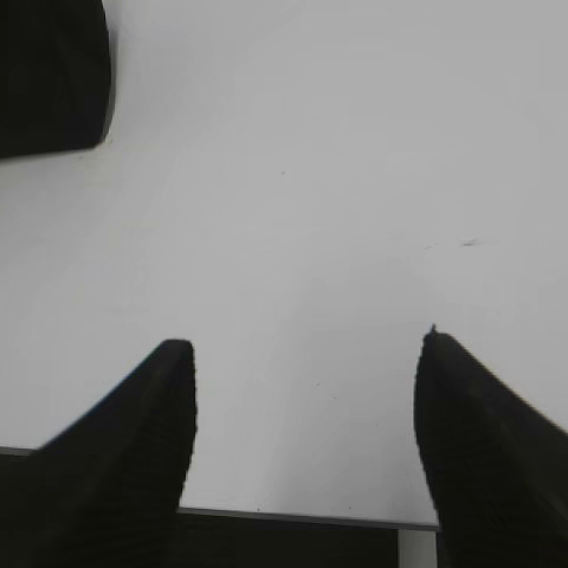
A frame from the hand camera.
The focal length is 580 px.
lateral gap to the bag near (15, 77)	Left by 18.3 cm.
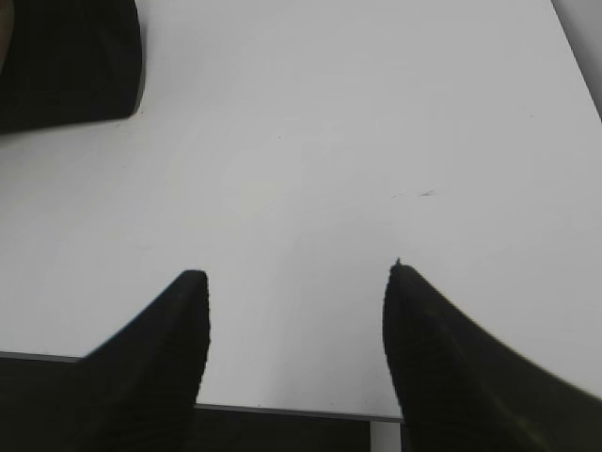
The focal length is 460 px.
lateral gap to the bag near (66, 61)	Left by 18.3 cm.
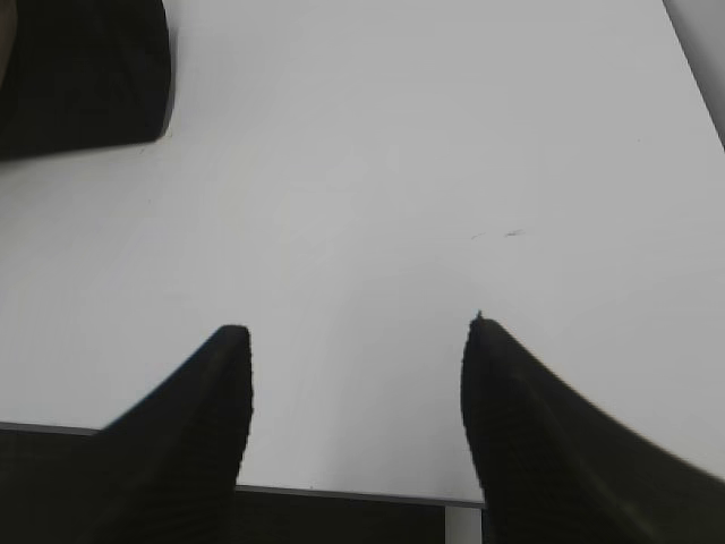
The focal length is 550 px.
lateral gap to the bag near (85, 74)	Left by 18.0 cm.
